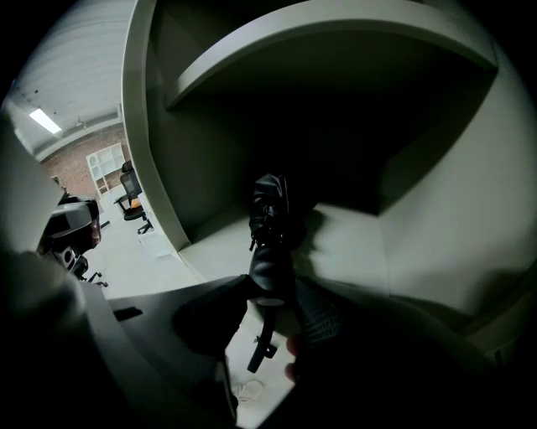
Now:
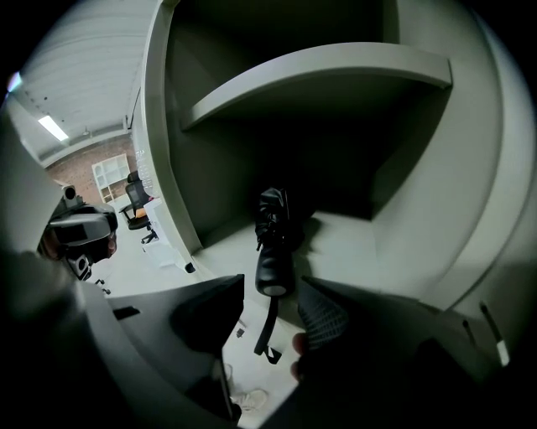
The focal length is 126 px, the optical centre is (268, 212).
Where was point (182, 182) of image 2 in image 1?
[166, 168]
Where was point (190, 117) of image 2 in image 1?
[175, 92]
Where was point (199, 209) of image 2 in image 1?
[186, 198]
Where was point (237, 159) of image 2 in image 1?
[230, 142]
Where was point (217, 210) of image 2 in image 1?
[208, 200]
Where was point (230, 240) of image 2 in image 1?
[221, 234]
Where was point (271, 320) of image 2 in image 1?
[266, 335]
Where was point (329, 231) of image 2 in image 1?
[333, 227]
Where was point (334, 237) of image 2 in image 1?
[338, 233]
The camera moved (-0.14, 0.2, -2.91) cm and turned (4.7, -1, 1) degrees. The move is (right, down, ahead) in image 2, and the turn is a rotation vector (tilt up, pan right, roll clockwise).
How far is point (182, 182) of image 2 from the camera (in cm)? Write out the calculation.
Same point in image 1: (166, 168)
Lens distortion: too large to triangulate
Depth by eye ≈ 17.8 cm
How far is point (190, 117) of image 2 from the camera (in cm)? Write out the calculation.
Same point in image 1: (175, 92)
Lens distortion: too large to triangulate
Depth by eye ≈ 13.0 cm
